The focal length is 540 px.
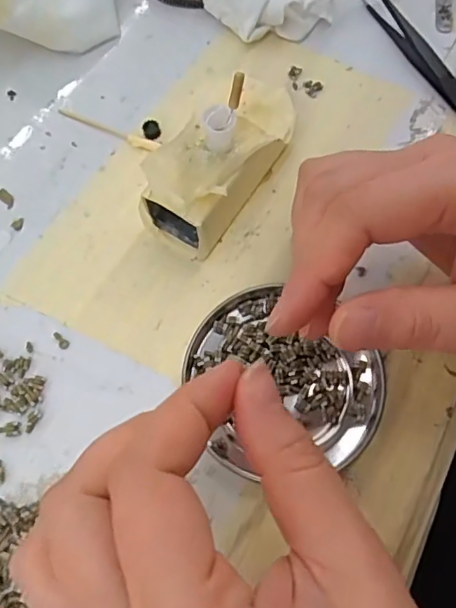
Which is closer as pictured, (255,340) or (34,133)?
(255,340)

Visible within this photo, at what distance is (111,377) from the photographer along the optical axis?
0.762ft

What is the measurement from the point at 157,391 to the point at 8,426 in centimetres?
5.9

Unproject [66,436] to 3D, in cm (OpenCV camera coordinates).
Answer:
(-6.3, 5.2, 22.4)

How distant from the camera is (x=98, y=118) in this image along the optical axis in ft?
0.92

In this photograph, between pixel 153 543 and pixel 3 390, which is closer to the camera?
pixel 153 543

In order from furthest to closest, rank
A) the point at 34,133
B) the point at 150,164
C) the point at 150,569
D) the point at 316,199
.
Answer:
the point at 34,133
the point at 150,164
the point at 316,199
the point at 150,569

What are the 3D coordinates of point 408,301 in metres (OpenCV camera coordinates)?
(0.054, -0.001, 0.160)

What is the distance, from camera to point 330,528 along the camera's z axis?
5.45 inches

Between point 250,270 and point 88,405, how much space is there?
89 mm

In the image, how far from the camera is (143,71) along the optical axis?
0.954ft

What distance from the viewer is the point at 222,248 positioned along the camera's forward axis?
0.25 meters

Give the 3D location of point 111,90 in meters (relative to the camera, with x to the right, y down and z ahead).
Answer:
(-0.061, -0.114, 0.285)

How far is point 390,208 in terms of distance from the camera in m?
0.16

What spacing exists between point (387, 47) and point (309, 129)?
0.08 metres

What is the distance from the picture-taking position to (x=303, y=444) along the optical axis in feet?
0.48

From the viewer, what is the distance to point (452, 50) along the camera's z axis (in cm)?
28.6

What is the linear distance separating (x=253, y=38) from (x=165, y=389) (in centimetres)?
19.7

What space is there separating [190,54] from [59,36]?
69 millimetres

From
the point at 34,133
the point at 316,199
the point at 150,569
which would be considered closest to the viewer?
the point at 150,569

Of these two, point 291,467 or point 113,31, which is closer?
point 291,467

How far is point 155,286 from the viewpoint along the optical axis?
0.25 m

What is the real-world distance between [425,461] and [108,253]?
0.16m
